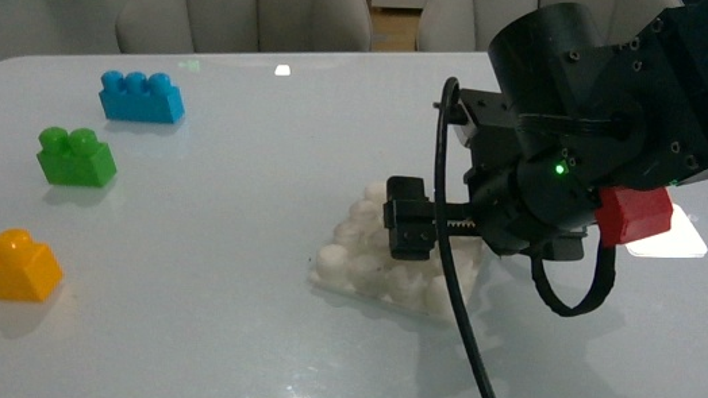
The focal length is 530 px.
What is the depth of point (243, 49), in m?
1.143
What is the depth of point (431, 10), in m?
0.931
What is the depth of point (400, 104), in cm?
62.0
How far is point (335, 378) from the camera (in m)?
0.378
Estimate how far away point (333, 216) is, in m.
0.472
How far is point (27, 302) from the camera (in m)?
0.438
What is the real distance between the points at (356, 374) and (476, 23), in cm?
78.1
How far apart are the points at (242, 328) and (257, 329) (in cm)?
1.4
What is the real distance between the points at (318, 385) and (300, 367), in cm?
1.9
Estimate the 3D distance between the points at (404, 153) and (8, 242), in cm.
39.4
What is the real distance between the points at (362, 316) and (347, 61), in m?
0.705
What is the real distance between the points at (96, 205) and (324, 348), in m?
0.309
